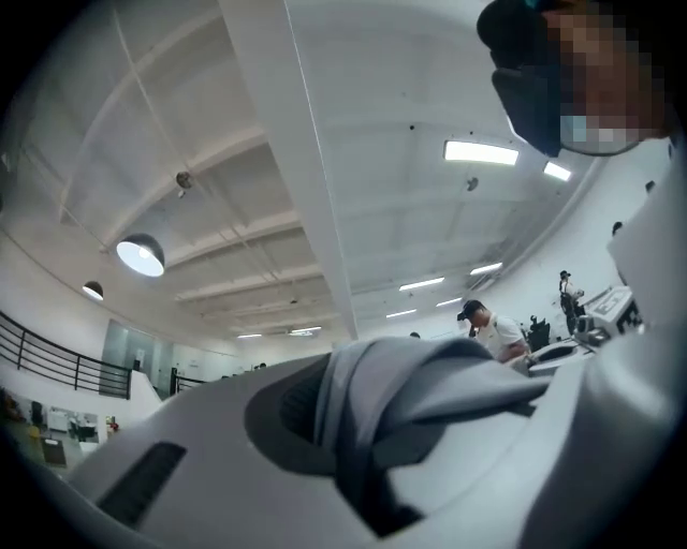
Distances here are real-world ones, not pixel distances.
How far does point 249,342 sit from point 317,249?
6681 mm

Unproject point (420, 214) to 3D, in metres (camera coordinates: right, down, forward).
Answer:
(1.628, -1.255, 3.072)

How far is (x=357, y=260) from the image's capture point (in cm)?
402.3

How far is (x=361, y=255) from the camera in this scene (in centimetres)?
396.2

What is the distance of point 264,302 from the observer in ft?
16.599

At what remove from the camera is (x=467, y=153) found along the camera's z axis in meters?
1.182

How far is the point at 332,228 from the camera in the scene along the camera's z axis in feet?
3.446

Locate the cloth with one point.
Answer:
(429, 381)

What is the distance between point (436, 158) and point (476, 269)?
125.38 inches

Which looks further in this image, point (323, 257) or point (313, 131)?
point (323, 257)

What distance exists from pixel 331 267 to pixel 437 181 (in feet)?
8.630

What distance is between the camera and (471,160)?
4.047ft

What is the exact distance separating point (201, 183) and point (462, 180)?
4489mm

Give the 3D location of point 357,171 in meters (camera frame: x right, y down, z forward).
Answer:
(0.240, -1.575, 2.194)

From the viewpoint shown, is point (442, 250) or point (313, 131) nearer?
point (313, 131)

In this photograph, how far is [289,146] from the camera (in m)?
0.578

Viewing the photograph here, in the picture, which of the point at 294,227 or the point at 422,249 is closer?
the point at 294,227

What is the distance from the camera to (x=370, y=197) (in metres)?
2.625
